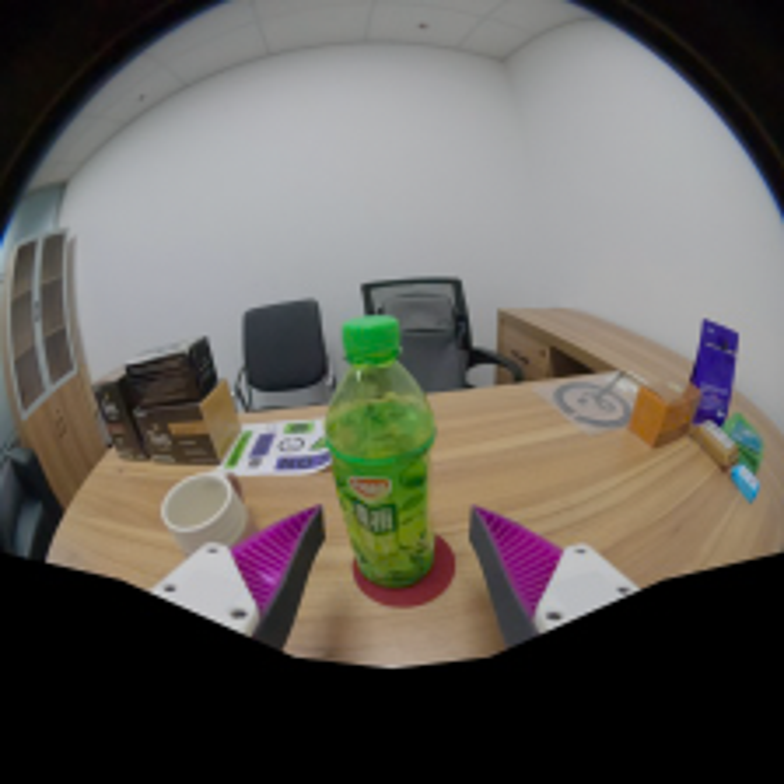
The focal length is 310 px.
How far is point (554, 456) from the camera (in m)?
0.348
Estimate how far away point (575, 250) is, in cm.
119.1
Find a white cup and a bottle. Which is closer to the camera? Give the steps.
White cup: pixel (204, 505), depth ≈ 23.8 cm
Bottle: pixel (383, 449), depth ≈ 15.2 cm
Comparison: 15.2 < 23.8
Closer to the camera: bottle
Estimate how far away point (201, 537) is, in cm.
17.6
